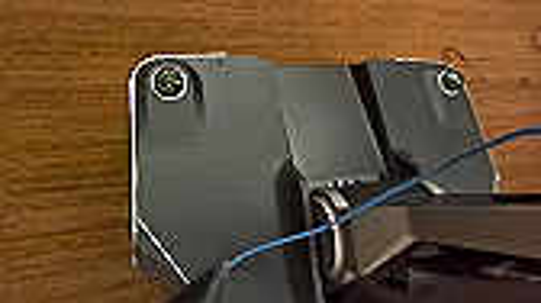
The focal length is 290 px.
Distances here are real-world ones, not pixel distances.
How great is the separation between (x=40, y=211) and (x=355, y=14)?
3.170 ft

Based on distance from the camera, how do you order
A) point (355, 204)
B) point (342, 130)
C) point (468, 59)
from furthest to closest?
1. point (468, 59)
2. point (342, 130)
3. point (355, 204)

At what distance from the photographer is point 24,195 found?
1.980ft

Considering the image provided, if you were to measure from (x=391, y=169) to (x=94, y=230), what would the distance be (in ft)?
2.035

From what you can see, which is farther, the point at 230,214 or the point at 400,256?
the point at 230,214

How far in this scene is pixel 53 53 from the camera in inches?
25.96

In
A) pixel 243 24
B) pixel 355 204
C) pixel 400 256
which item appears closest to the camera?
pixel 400 256

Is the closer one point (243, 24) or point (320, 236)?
point (320, 236)

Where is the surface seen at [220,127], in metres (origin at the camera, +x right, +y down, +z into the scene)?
(-0.075, -0.037, 0.444)

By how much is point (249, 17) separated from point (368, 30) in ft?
1.233

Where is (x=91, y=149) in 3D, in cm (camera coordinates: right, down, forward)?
(-39.7, -0.4, 64.9)

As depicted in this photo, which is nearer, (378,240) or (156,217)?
(378,240)

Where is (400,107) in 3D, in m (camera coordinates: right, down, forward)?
(0.249, -0.083, 0.558)

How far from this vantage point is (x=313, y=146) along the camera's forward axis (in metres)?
0.510

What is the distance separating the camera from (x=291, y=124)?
1.674ft

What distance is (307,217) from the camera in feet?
1.264

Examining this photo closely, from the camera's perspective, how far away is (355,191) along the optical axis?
0.376 m

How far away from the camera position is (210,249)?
1.278ft

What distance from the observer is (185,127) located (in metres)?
0.430

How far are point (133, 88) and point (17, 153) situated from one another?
39.0 centimetres

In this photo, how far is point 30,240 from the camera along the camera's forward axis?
1.961 feet

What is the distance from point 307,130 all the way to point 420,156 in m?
0.217

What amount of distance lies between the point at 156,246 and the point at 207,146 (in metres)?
0.151
